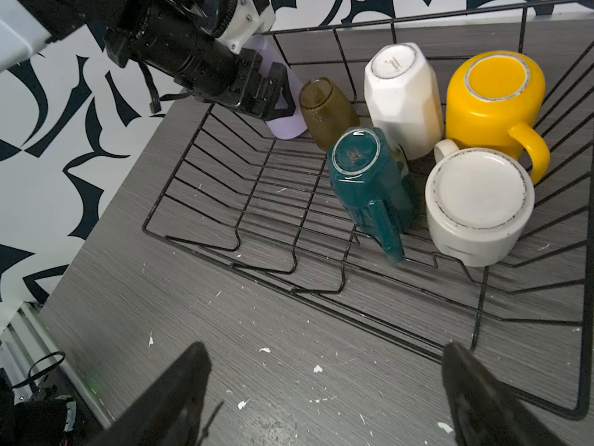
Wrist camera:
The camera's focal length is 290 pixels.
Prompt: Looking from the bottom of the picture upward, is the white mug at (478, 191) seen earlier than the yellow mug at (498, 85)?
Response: Yes.

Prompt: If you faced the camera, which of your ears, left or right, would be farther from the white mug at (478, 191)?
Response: Right.

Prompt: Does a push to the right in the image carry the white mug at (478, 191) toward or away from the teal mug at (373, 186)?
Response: Away from.

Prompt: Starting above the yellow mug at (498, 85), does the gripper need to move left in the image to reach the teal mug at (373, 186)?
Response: Yes.

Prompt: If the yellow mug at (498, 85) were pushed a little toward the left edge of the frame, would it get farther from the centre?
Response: No.

